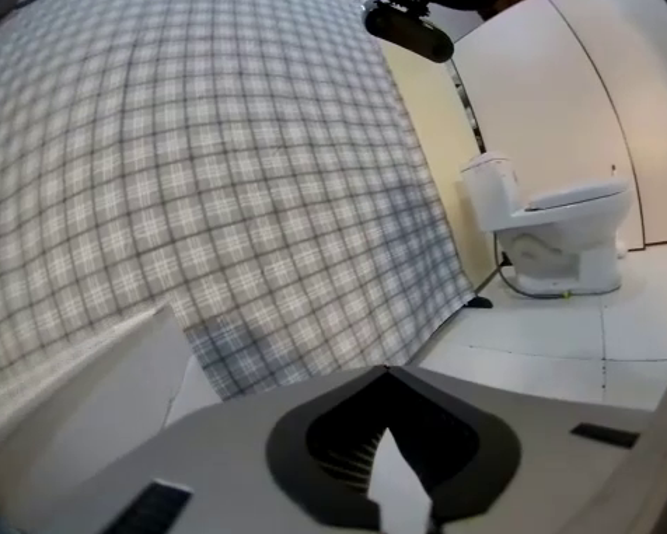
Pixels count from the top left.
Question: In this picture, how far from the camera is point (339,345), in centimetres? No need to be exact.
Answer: 51cm

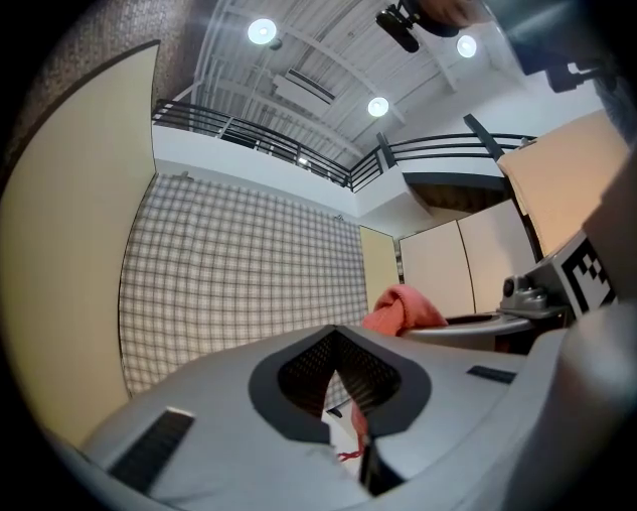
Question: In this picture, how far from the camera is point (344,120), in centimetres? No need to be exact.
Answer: 313cm

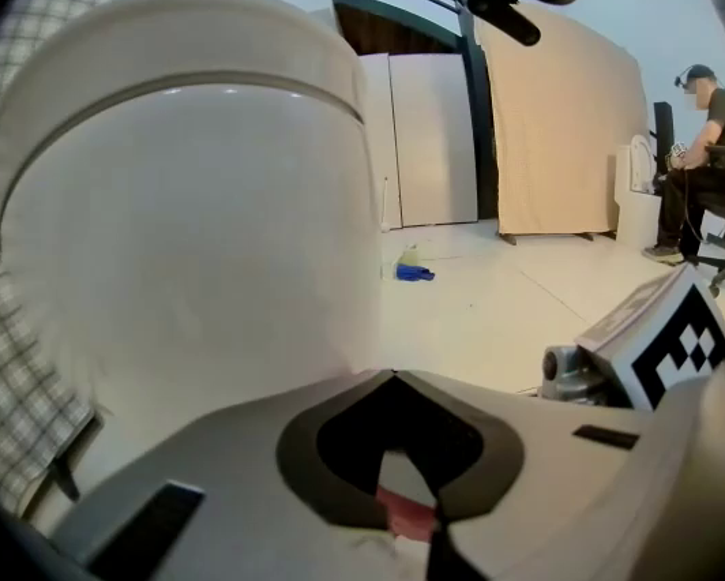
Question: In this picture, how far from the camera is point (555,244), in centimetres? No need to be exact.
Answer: 91cm

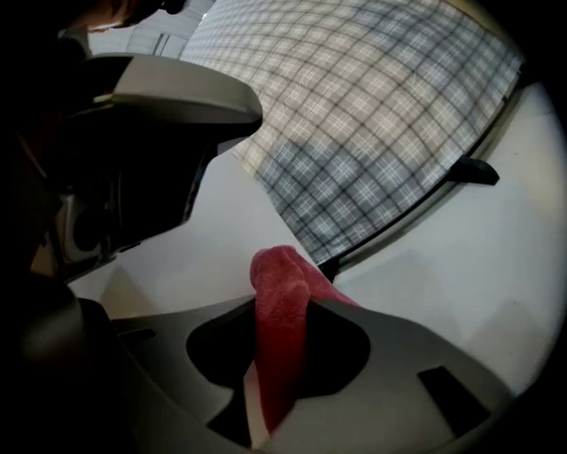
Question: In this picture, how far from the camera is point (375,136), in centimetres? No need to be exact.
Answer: 23cm

